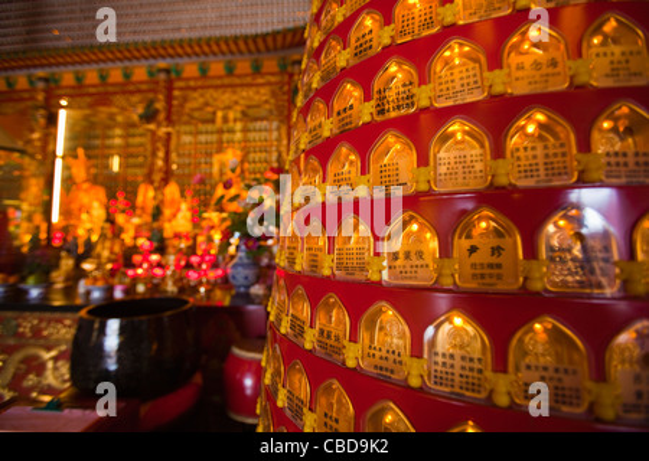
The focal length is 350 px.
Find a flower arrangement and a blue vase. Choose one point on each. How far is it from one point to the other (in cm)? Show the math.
Flower arrangement: pixel (243, 212), depth ≈ 247.1 cm
Blue vase: pixel (243, 270), depth ≈ 254.8 cm
Offset in the image plane ≈ 41.4 cm
Depth offset = 254.8 - 247.1 = 7.7 cm
Distance = √(offset in the image plane² + depth offset²) = √(41.4² + 7.7²) = 42.1 cm
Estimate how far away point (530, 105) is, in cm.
95.5
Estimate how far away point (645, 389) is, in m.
0.873
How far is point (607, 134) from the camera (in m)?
0.929
